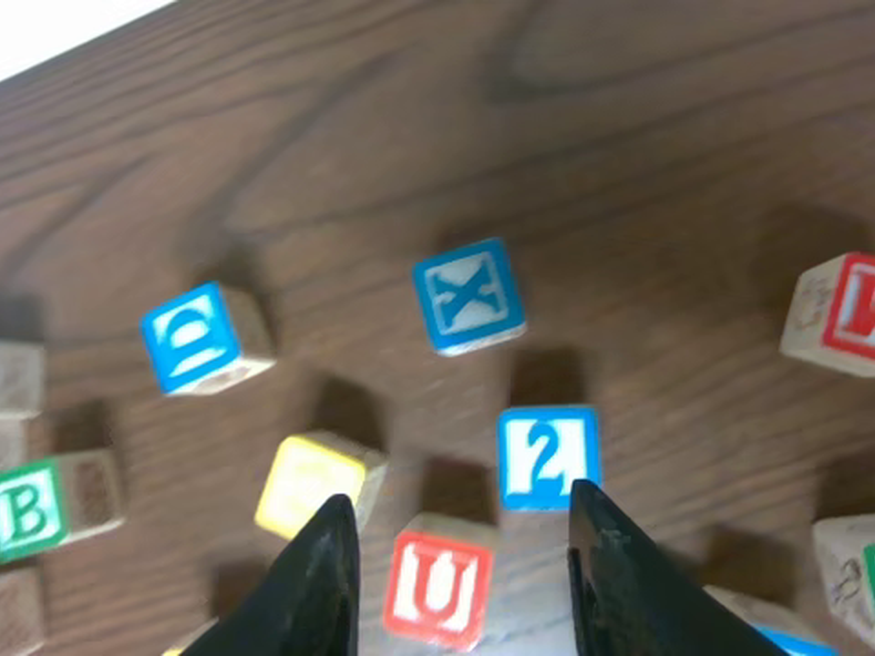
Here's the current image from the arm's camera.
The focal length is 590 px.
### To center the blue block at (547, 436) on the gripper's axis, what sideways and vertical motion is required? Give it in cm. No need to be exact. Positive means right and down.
(+3, +4)

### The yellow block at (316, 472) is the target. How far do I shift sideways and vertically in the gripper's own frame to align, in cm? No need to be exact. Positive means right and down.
(-4, +5)

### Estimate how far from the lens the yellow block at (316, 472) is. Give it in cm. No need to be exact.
19

